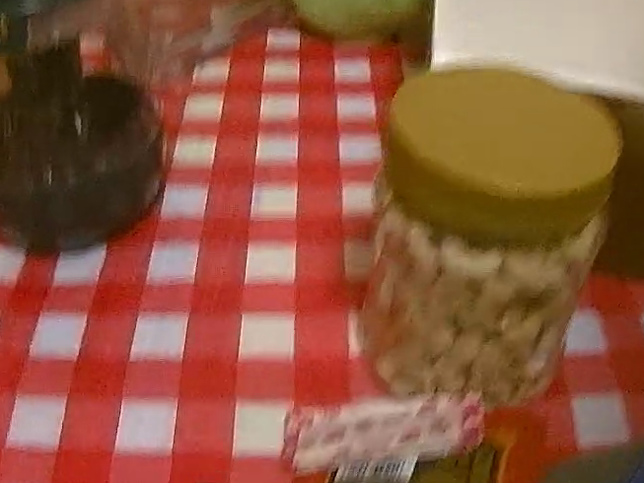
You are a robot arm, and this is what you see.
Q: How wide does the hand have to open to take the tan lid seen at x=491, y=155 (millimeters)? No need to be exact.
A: 86 mm
